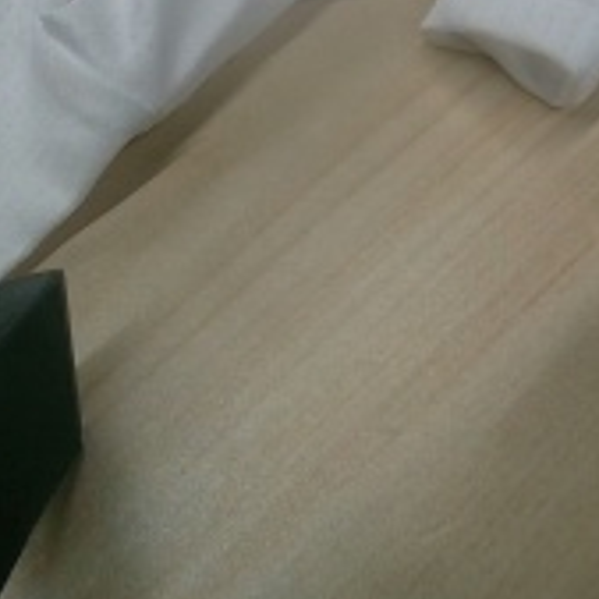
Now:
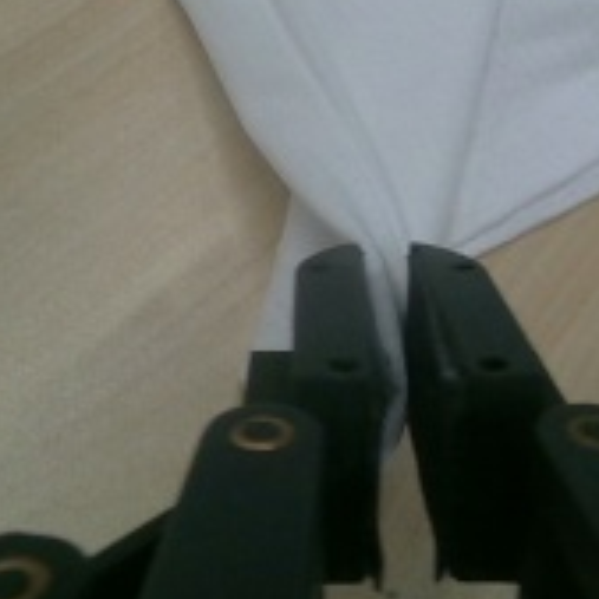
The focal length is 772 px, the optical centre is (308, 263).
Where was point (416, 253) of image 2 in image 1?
moved
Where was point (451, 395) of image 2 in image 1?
on the gripper
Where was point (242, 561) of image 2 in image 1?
on the gripper
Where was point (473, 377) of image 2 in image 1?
on the gripper
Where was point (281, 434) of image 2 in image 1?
on the gripper
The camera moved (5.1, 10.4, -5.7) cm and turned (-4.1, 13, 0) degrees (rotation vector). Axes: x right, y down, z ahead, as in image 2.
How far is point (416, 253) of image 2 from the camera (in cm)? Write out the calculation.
Same point in image 1: it moved, so can't triangulate
Depth by eye ~ 10.4 cm
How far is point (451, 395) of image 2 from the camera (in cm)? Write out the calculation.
Same point in image 1: it moves with the camera, so can't triangulate
Depth by eye ~ 7.6 cm
